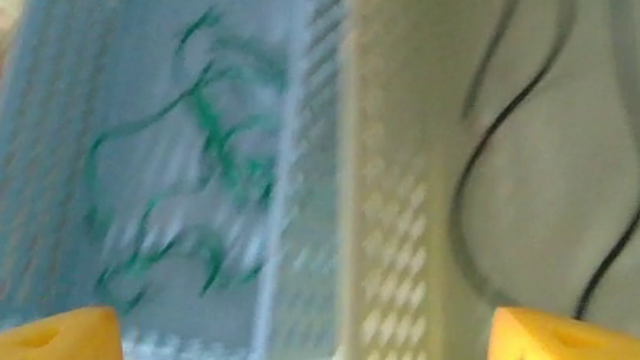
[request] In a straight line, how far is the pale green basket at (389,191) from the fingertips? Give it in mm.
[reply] 180
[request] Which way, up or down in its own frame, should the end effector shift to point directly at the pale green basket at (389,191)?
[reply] down
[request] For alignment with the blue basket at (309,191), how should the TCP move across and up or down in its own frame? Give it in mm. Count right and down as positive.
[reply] (4, 80)
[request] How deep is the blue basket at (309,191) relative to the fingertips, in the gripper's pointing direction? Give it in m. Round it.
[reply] 0.16
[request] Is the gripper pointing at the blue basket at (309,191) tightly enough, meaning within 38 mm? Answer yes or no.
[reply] No
